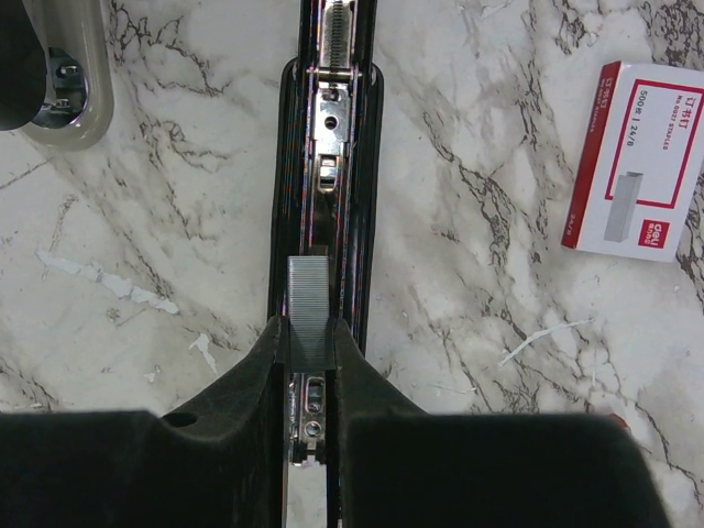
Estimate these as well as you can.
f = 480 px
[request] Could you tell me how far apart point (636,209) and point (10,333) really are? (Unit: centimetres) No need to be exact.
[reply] 26
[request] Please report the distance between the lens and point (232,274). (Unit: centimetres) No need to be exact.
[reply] 19
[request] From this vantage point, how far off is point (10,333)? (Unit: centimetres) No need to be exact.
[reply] 19
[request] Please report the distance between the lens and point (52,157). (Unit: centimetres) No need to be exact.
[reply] 18
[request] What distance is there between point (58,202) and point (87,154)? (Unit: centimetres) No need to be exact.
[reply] 2
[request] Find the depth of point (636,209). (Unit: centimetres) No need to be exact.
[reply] 18
